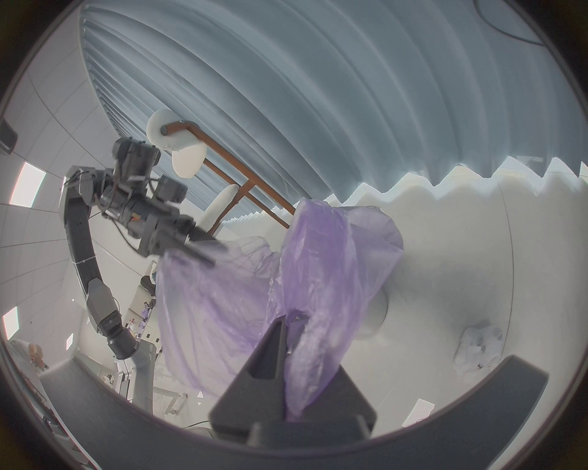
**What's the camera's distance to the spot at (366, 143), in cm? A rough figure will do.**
44 centimetres

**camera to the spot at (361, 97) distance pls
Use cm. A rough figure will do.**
35 centimetres

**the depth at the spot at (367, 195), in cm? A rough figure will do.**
65 centimetres

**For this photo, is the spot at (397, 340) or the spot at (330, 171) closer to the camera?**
the spot at (397, 340)

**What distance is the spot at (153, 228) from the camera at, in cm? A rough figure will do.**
15 centimetres

